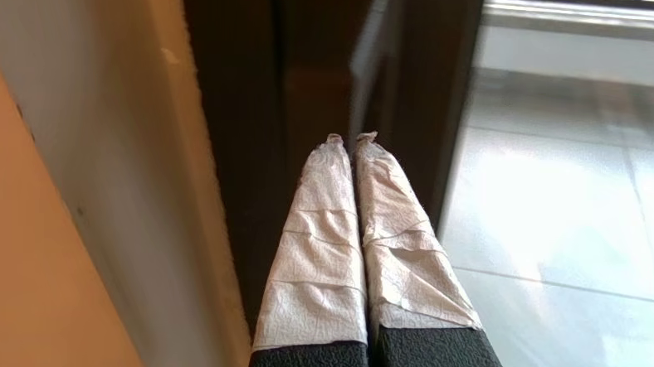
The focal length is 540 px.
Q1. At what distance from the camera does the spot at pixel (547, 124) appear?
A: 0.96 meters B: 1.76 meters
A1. B

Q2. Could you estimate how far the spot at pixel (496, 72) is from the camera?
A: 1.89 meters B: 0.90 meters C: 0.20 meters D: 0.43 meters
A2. A

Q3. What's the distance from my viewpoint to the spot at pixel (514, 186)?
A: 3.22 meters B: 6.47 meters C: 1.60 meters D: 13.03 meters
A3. C

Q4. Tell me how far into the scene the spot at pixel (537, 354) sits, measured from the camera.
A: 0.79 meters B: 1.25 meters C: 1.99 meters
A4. B

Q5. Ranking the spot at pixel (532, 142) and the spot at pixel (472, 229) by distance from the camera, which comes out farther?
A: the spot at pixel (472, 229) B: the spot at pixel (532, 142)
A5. B

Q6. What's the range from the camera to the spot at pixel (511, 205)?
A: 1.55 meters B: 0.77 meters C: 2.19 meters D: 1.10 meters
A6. A

